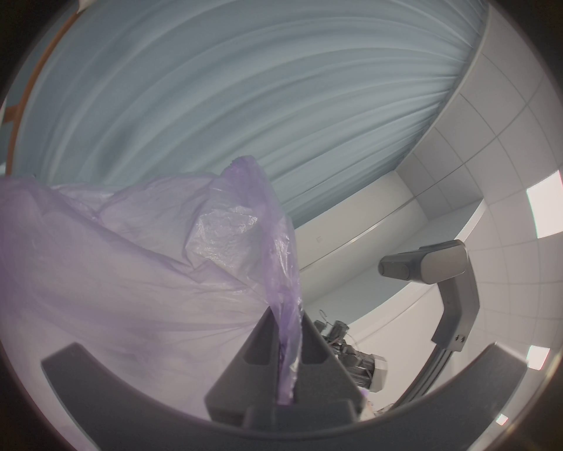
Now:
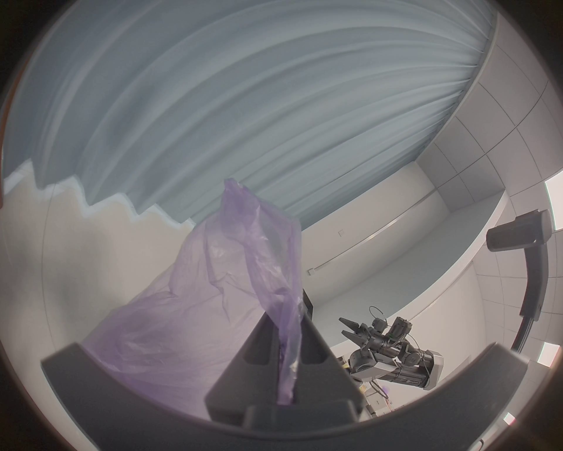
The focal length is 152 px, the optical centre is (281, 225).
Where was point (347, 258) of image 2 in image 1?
[326, 263]
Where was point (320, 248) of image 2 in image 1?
[300, 253]
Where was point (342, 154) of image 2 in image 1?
[311, 169]
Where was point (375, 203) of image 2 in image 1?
[353, 210]
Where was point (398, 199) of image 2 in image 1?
[376, 207]
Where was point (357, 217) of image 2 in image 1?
[335, 224]
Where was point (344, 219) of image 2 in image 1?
[323, 226]
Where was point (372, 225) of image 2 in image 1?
[351, 231]
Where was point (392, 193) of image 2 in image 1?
[370, 201]
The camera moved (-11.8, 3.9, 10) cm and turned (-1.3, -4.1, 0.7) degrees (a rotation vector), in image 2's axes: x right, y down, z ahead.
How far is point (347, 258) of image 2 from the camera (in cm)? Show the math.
Same point in image 1: (326, 263)
Lens distortion: small
Without the rotation = (326, 263) rotated by (1.3, 4.1, -0.7) degrees = (338, 260)
Parallax in x = 338 - 347 = -9 px, too small to triangulate
Depth by eye: about 205.7 cm
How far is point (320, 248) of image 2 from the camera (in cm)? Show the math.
Same point in image 1: (300, 253)
Lens distortion: small
Without the rotation = (300, 253) rotated by (1.3, 4.1, -0.7) degrees = (311, 249)
Parallax in x = 311 - 320 = -9 px, too small to triangulate
Depth by eye: about 216.9 cm
